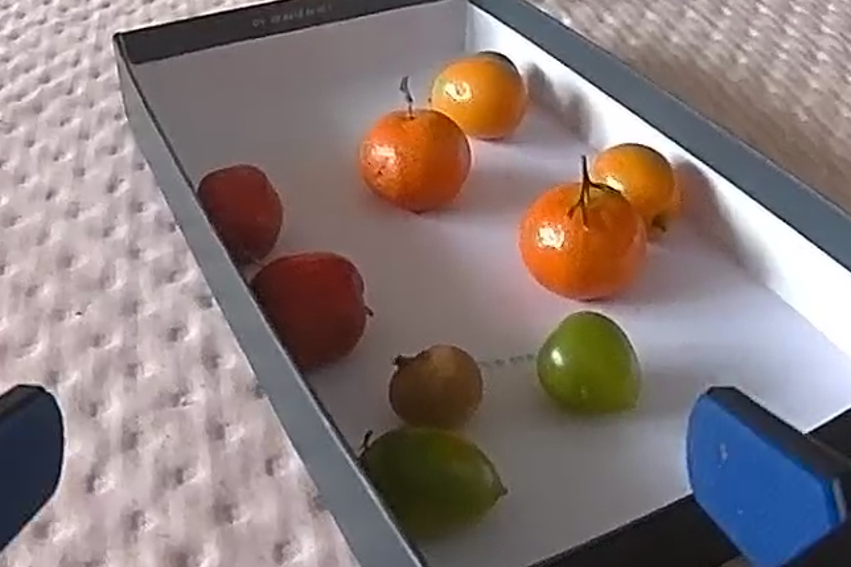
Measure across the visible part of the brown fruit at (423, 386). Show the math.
Actual size ~ 2.5 cm
Endpoints: (389, 386), (482, 386)
Size in the image = 482 - 389 = 93 px
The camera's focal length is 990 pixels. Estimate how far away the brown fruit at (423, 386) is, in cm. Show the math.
Depth = focal length * actual size / size in the image = 990 * 2.5 / 93 = 26.6 cm
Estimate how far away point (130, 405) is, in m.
0.280
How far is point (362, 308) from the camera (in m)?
0.287
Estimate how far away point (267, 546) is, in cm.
23.5
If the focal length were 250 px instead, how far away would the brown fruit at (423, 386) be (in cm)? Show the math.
Depth = focal length * actual size / size in the image = 250 * 2.5 / 93 = 6.7 cm
